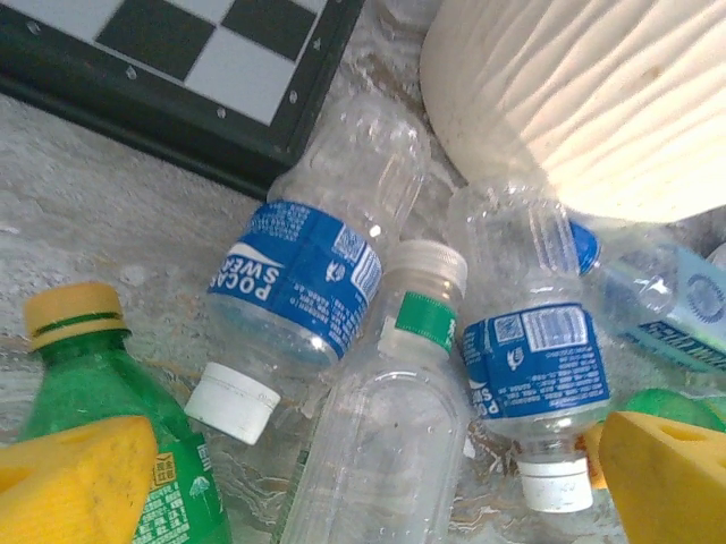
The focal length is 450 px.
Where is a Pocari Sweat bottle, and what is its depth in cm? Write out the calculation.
Location: (538, 382)
Edge pixels: (494, 178), (565, 511)
Span in the image = sqrt((565 - 494)^2 + (511 - 178)^2) = 340 px
True span ≈ 16.1 cm
Distance = focal length * true span / span in the image = 450 * 16.1 / 340 = 21.3 cm
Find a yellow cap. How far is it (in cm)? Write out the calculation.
Location: (94, 300)
Edge pixels: (67, 286), (78, 335)
Span in the image = sqrt((78 - 67)^2 + (335 - 286)^2) = 50 px
True span ≈ 1.8 cm
Distance = focal length * true span / span in the image = 450 * 1.8 / 50 = 16.2 cm
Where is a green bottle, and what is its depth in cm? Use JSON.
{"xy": [94, 382], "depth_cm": 14.5}
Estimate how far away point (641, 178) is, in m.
0.22
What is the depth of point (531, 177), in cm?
23.4
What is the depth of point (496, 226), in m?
0.22
